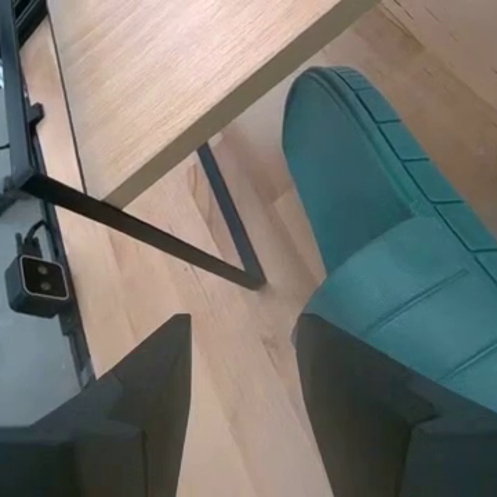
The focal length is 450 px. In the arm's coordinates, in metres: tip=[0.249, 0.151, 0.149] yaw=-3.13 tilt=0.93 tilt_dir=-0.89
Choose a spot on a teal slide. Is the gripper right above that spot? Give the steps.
Teal slide: at (432, 262)
Spot straight below the gripper: (433, 368)
Offset right in the image: about 0.027 m
Offset up in the image: about 0.028 m
Image right, in the arm's axes = (cos(yaw), sin(yaw)) = (cos(-3.13), sin(-3.13)) = (-1.000, -0.012)
Image up, in the arm's axes = (-sin(yaw), cos(yaw)) = (0.012, -1.000)
Move = offset right * image right + offset up * image up = 0.027 * (-1.000, -0.012) + 0.028 * (0.012, -1.000) = (-0.027, -0.028) m
Target = tip + move = (0.249, 0.151) + (-0.027, -0.028) = (0.222, 0.123) m
Length of the move = sqrt((-0.027)^2 + (-0.028)^2) = 0.039 m
Lined up (within 0.02 m)? 0.039 >= 0.02, so no
